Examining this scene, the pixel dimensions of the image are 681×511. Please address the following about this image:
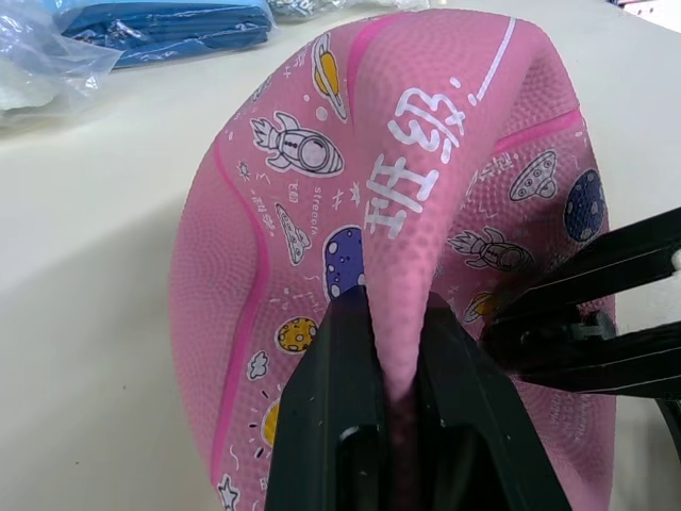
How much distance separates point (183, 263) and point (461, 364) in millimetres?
103

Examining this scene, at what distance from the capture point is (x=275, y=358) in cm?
11.2

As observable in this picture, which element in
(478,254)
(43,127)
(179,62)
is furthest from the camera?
(179,62)

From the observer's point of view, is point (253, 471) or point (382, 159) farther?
point (253, 471)

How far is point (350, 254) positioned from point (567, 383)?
79 millimetres

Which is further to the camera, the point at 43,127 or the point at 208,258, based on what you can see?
the point at 43,127

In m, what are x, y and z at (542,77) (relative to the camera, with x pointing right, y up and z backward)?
(0.053, 0.047, -0.105)

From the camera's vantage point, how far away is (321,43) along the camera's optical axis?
0.10 m

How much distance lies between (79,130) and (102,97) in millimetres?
45

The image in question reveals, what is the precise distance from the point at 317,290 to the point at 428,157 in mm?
59

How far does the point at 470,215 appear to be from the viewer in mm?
118

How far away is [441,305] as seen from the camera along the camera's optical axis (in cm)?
7.5

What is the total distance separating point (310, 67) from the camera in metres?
0.10

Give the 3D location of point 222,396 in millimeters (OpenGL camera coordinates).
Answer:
(-32, -38, -114)

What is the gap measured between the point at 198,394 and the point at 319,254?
5.4cm

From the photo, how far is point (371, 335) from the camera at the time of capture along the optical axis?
0.07 metres

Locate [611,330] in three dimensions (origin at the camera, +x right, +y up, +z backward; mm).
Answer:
(86, -23, -128)

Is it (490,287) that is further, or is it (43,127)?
(43,127)

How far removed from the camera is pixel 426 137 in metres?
0.07

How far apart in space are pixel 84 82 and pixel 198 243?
0.849ft

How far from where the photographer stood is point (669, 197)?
0.29 m

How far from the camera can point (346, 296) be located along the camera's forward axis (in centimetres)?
7.8

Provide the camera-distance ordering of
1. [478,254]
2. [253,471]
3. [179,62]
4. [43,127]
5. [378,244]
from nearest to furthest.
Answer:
[378,244] → [253,471] → [478,254] → [43,127] → [179,62]
